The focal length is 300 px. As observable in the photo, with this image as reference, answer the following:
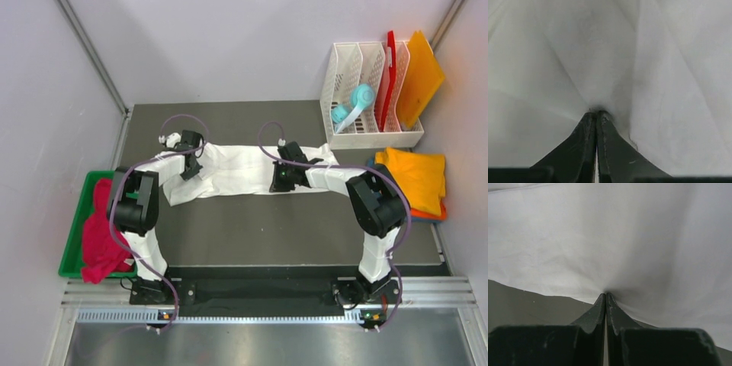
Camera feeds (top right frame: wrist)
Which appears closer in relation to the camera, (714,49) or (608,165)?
(608,165)

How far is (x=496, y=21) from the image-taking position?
134mm

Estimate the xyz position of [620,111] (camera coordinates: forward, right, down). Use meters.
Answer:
(0.146, 0.005, 0.010)

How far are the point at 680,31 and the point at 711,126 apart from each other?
51 millimetres

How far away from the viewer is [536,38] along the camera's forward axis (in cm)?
13.8

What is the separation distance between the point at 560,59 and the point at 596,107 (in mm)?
29

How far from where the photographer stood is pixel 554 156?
8.9cm

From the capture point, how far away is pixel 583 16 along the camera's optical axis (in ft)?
0.444

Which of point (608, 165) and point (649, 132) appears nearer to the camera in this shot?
point (608, 165)

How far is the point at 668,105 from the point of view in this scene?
145mm

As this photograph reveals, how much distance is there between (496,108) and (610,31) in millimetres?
68

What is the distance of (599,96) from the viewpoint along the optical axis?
0.145m

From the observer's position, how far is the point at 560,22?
0.136 meters

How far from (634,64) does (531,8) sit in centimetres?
5.5

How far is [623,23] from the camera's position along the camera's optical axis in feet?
0.443

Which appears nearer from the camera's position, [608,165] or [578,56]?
[608,165]

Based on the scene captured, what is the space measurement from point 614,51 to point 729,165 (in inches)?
3.39

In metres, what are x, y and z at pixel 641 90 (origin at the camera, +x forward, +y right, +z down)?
(0.141, 0.015, 0.000)

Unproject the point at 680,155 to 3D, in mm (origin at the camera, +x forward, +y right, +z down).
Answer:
(152, 36, 32)

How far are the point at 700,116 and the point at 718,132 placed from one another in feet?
0.046

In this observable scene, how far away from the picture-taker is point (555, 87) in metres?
0.144
